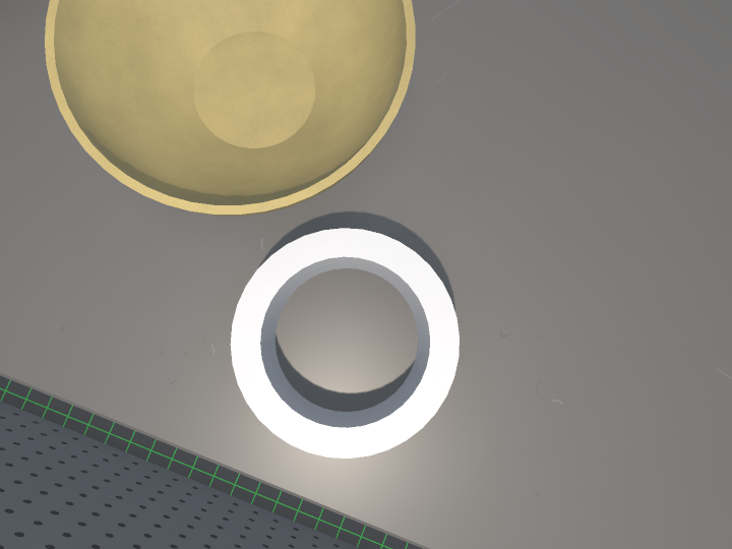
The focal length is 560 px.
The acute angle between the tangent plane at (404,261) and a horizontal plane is 0°.
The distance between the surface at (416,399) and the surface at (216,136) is 17.6 centimetres.
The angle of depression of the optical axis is 84°.
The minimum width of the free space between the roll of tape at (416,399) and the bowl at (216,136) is 1.4 centimetres.
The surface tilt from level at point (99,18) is 60°.
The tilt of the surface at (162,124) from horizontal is 40°.
